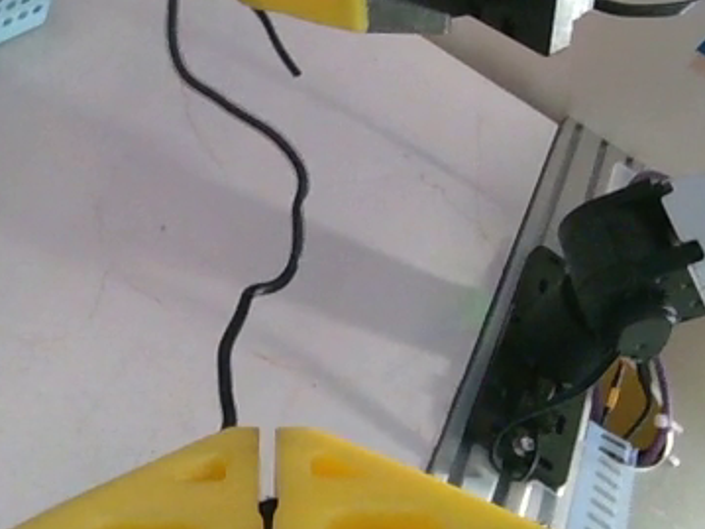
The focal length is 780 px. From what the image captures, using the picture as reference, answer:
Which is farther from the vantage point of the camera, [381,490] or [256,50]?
[256,50]

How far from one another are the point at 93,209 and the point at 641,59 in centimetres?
53.4

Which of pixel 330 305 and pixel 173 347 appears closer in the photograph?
pixel 173 347

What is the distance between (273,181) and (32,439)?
257mm

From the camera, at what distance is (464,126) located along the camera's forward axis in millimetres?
717

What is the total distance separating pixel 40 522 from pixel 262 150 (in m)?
0.527

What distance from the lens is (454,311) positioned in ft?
1.891

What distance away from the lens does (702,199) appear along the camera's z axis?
47.2 centimetres

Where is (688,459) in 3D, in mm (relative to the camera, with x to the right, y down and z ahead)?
(237, 137, 598)

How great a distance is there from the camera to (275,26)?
26.91 inches

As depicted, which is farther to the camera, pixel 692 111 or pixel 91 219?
pixel 692 111

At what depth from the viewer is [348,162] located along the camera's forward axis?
62.0 centimetres

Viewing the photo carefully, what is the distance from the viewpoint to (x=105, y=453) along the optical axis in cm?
40.6

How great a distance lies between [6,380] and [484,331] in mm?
330

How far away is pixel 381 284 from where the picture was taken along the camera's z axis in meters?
0.560

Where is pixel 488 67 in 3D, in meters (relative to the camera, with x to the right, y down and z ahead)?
(0.139, -0.204, 0.804)

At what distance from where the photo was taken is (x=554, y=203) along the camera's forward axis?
0.708 meters

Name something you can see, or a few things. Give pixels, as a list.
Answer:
- wire (303, 183)
